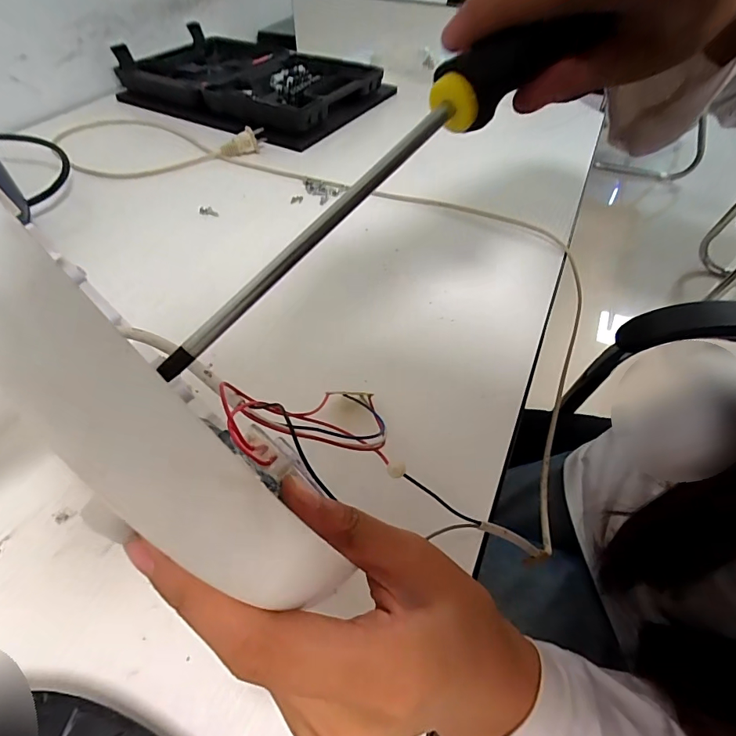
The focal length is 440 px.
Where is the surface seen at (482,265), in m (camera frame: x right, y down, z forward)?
(0.106, -0.094, 0.403)

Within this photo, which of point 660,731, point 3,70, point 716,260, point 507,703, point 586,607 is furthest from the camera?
point 716,260

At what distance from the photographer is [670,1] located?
0.14m

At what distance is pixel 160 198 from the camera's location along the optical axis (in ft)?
1.49

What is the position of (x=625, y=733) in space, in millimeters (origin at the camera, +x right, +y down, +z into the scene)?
(105, 149, 178)

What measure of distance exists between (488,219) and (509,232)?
0.080 feet

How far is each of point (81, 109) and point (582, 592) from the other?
0.86 metres

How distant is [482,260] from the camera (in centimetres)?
40.8

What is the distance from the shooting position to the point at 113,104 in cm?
65.6

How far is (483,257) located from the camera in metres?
0.41

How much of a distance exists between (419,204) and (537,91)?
1.043 ft

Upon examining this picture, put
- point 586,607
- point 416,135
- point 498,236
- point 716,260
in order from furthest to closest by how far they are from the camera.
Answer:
point 716,260 > point 498,236 > point 586,607 > point 416,135

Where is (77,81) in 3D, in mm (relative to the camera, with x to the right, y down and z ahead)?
(-417, -411, 627)

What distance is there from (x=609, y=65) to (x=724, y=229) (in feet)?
5.49

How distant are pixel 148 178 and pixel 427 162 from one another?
1.041 ft

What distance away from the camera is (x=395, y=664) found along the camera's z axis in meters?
0.11

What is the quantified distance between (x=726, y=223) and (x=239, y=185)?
1.60 metres

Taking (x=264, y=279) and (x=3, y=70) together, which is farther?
(x=3, y=70)

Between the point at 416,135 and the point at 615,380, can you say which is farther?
the point at 615,380

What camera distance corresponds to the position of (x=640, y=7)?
137 mm

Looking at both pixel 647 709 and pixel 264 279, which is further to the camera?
pixel 647 709

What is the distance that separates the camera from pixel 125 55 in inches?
25.18

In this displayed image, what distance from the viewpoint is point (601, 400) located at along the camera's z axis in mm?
616
